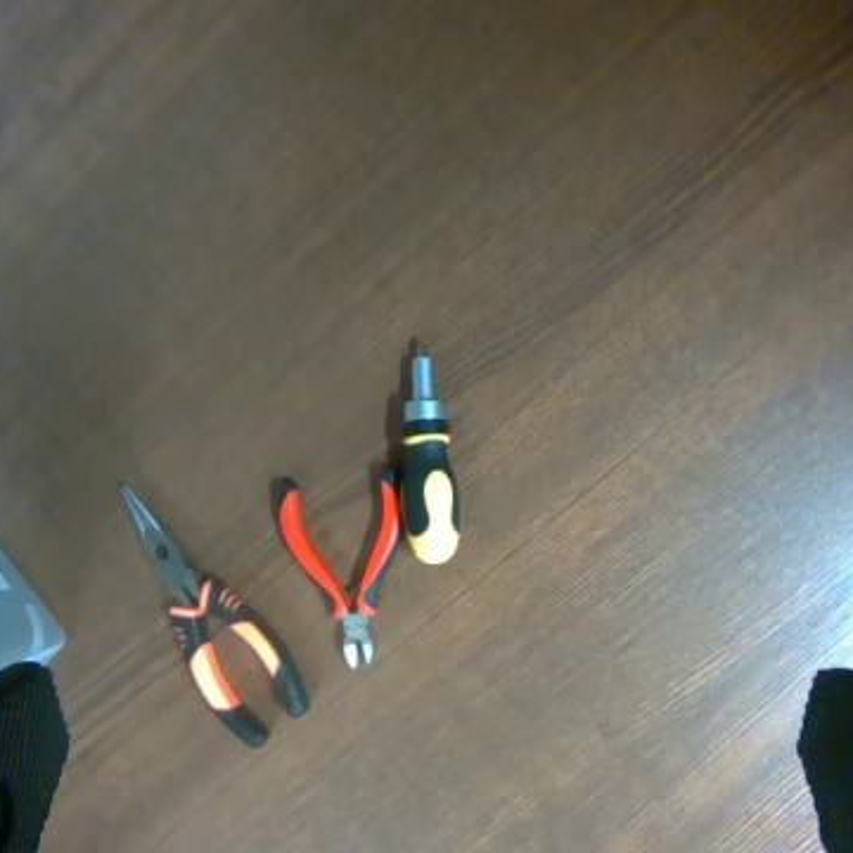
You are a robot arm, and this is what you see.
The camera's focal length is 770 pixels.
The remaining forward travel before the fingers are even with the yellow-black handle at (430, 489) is 11.0 in.
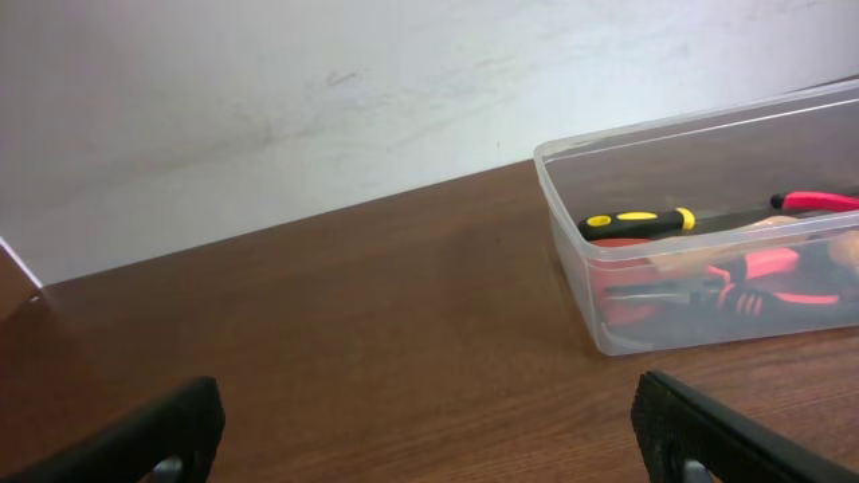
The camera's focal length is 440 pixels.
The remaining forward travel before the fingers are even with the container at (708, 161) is 12.7 in.
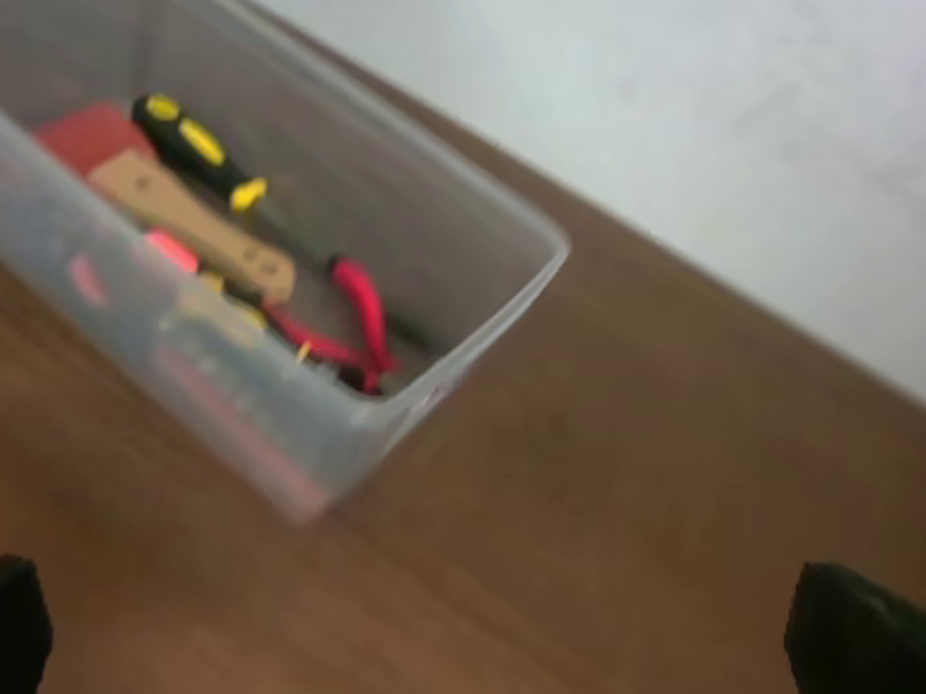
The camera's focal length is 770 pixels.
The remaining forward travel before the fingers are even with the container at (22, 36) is 14.6 in.
